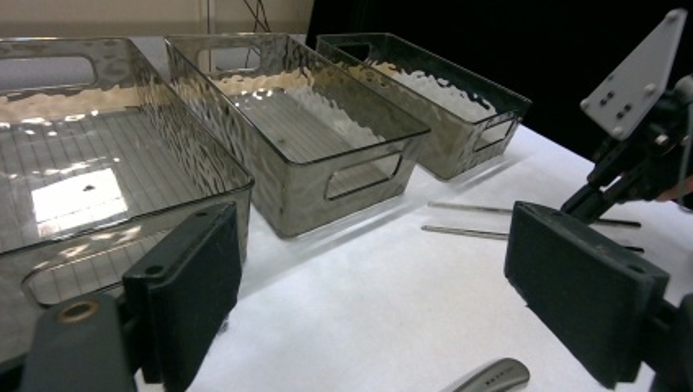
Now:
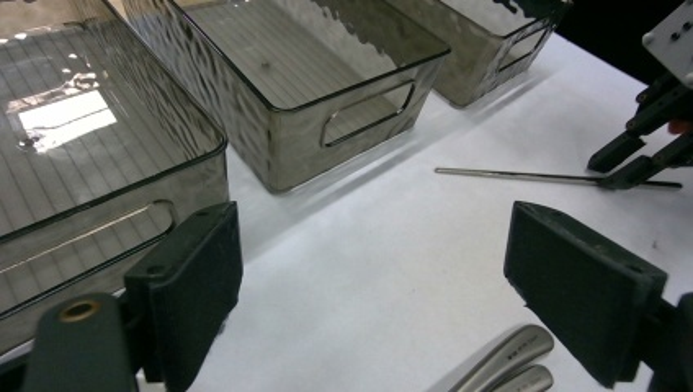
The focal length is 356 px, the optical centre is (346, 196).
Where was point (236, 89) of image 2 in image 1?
[259, 150]
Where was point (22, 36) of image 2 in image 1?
[94, 113]
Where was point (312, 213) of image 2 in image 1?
[315, 255]
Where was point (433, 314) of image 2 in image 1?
[419, 344]
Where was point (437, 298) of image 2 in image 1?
[422, 331]
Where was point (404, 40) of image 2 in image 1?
[394, 123]
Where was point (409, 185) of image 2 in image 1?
[399, 238]
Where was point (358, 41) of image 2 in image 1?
[358, 125]
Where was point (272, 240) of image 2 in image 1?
[279, 275]
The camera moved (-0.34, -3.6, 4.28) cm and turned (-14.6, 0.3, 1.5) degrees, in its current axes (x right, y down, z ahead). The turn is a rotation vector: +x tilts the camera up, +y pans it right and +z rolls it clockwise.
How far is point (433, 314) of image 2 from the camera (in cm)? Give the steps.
Same point in image 1: (419, 344)
Lens distortion: small
Corrected for the turn = (419, 344) rotated by (14.6, -0.3, -1.5) degrees = (415, 244)
Parallax in y = 244 - 314 = -70 px
Pixels from centre = 244 - 196 = 48 px
Depth = (focal length · move down - pixels from centre · move ahead) / parallax = (356 · (-3.6) - 48 · 4.28) / (-70) = (-1281.6 - 205.44) / (-70) = -1487.04 / (-70) = 21.2 cm
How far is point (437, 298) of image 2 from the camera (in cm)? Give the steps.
Same point in image 1: (422, 331)
Lens distortion: small
Corrected for the turn = (422, 331) rotated by (14.6, -0.3, -1.5) degrees = (418, 233)
Parallax in y = 233 - 298 = -65 px
Pixels from centre = 233 - 196 = 37 px
Depth = (focal length · move down - pixels from centre · move ahead) / parallax = (356 · (-3.6) - 37 · 4.28) / (-65) = (-1281.6 - 158.36) / (-65) = -1439.96 / (-65) = 22.2 cm
